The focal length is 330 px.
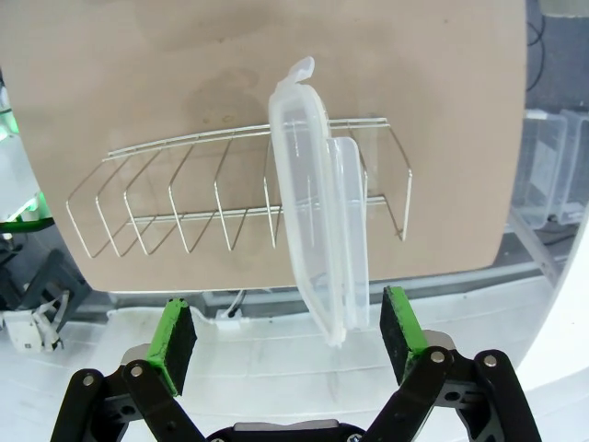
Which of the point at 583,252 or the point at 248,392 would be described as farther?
the point at 248,392

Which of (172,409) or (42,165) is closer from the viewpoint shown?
(172,409)

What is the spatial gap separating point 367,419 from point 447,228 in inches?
44.65

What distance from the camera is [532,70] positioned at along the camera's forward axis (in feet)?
3.193

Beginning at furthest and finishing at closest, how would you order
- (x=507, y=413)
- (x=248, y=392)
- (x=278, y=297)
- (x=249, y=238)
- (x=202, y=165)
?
(x=278, y=297), (x=248, y=392), (x=249, y=238), (x=202, y=165), (x=507, y=413)

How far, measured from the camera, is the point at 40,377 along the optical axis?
158.4 centimetres

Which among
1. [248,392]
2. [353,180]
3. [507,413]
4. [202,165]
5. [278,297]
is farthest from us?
[278,297]

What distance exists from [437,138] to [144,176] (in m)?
0.318

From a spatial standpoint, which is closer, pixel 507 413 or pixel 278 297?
pixel 507 413

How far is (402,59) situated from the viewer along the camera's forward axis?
26.9 cm

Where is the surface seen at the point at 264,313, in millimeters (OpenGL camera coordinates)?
(-182, -469, -1760)

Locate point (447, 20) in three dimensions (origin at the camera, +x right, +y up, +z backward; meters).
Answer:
(0.137, 0.189, -0.244)

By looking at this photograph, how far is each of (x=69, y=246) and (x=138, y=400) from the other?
17.57 inches

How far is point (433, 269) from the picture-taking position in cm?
39.1

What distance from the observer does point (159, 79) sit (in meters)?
0.291

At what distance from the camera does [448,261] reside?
385mm

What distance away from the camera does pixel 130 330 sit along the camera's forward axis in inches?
69.27

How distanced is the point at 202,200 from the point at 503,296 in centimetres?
166.6

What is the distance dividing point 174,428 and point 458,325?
5.414 ft

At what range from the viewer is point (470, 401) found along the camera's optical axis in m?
0.087

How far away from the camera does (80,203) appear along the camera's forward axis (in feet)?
1.217

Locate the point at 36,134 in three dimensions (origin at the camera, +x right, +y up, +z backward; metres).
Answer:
(-0.332, 0.116, -0.320)

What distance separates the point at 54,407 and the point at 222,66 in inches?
84.00
